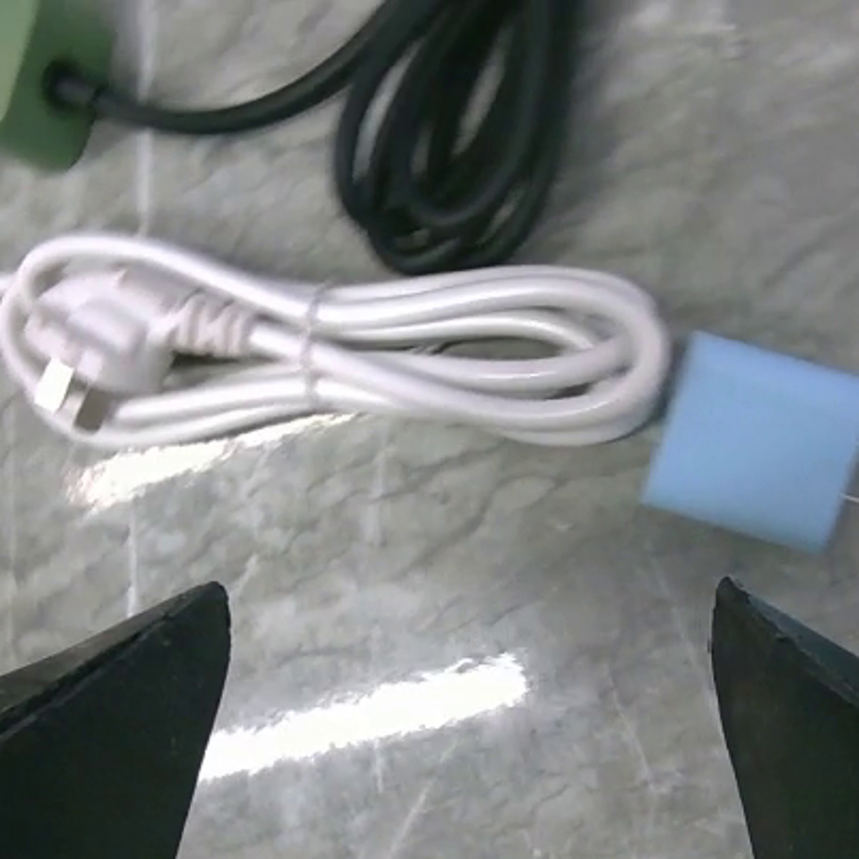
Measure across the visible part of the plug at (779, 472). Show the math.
Actual size ~ 4.0 cm
Edge pixels: (760, 536), (812, 364)
Size in the image = sqrt((812 - 760)**2 + (536 - 364)**2) = 180 px
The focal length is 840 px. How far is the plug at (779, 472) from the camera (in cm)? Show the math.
Distance = focal length * actual size / size in the image = 840 * 4.0 / 180 = 18.7 cm
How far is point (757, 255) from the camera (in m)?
0.208
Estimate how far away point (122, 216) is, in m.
0.235
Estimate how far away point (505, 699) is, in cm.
23.1
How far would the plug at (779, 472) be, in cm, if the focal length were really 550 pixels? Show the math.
Distance = focal length * actual size / size in the image = 550 * 4.0 / 180 = 12.2 cm
